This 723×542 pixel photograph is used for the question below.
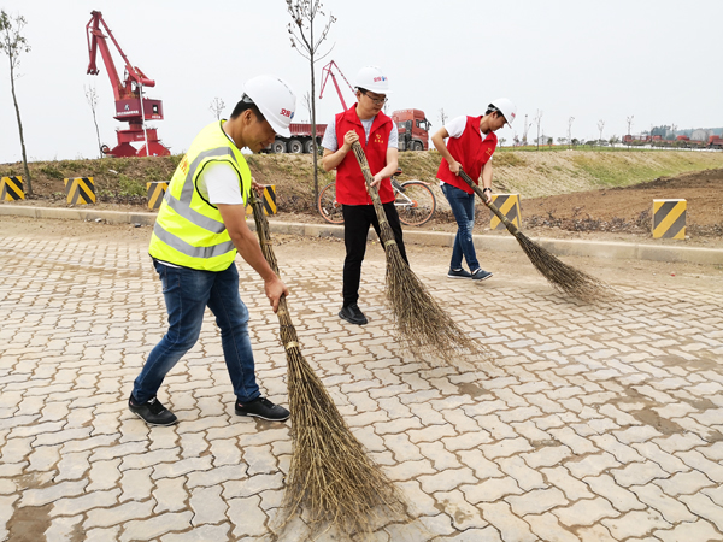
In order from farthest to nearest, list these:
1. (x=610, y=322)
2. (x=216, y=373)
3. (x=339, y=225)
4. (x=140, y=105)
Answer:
1. (x=140, y=105)
2. (x=339, y=225)
3. (x=610, y=322)
4. (x=216, y=373)

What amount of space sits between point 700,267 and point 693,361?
314 centimetres

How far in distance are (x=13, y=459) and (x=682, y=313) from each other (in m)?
4.76

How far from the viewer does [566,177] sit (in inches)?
1105

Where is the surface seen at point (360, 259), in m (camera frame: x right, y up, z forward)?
(0.00, 0.09, 4.37)

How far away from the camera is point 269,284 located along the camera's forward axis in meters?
2.51

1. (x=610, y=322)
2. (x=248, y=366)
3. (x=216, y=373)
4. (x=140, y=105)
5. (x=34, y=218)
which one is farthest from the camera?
(x=140, y=105)

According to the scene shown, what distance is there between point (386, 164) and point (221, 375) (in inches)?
81.1

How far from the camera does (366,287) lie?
5668 millimetres

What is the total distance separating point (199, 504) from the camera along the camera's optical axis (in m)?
2.22

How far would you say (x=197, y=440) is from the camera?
2.71 metres

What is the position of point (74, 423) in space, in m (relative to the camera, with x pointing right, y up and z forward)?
(-1.50, -0.79, 2.87)

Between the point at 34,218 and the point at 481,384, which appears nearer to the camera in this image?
the point at 481,384

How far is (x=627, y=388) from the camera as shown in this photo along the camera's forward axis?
3230 millimetres

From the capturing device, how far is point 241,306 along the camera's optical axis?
281cm

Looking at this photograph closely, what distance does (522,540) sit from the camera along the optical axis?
201 centimetres

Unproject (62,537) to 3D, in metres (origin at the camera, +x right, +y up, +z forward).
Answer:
(-1.10, -0.98, 2.03)

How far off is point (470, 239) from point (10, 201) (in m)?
11.5

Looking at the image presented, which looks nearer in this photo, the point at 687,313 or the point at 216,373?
the point at 216,373

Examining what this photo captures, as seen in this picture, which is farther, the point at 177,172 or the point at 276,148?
the point at 276,148

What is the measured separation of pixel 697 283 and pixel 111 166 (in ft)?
54.1

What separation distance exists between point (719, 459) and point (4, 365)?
13.7ft

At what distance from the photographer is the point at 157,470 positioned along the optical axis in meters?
2.45
